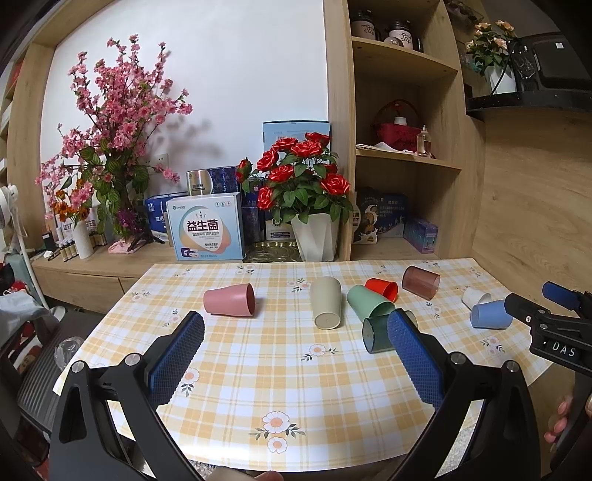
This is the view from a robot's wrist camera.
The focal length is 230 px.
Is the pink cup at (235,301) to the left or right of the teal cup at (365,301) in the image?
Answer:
Left.
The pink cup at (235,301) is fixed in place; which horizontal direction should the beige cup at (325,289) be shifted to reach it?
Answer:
Left.
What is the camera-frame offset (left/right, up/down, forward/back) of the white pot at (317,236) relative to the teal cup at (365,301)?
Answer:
7.1 cm left, 14.2 cm up and 26.7 cm forward.
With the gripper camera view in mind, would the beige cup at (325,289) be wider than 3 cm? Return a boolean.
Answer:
True
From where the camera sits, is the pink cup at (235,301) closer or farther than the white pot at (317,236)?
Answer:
Closer.
